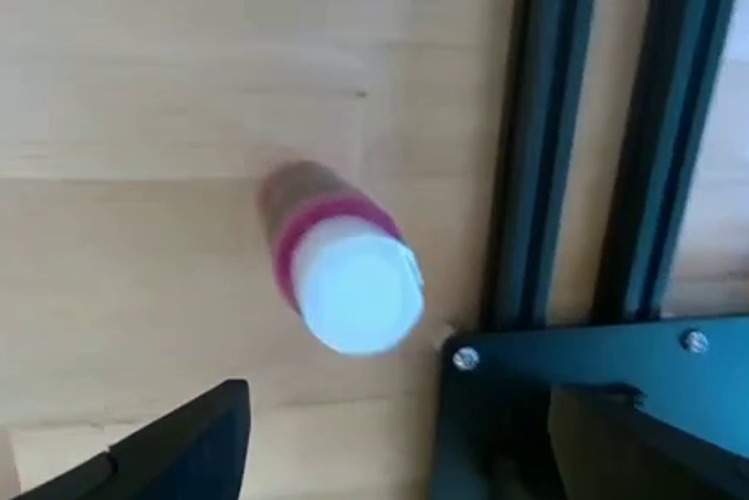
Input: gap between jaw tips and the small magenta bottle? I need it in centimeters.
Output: About 3.2 cm straight-line.
